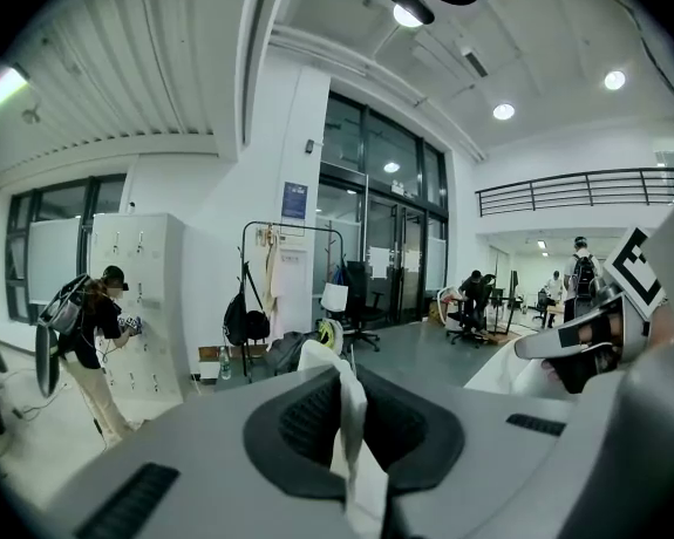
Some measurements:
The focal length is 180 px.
What's the camera-distance offset of the spot at x=292, y=326 beyond the clothes rack at pixel x=244, y=264, in feet? A rough figure will do. Digits only.
2

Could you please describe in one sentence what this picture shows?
A wide-angle view over a gripper holding a piece of white material shows a bright, high-ceilinged indoor space with several people, a row of lockers, a garment rack and tall dark-framed glass doors.

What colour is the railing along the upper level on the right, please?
Black

Is the spot at x=419, y=293 at less than 6 feet from the camera?
No.

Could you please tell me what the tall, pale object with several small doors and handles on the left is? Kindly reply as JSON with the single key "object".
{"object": "locker cabinet"}

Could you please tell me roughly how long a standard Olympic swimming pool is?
About 50 metres

depth of the spot at x=474, y=172 relative to the spot at x=454, y=328, how much more
[feet] A rough figure will do. Digits only.
5

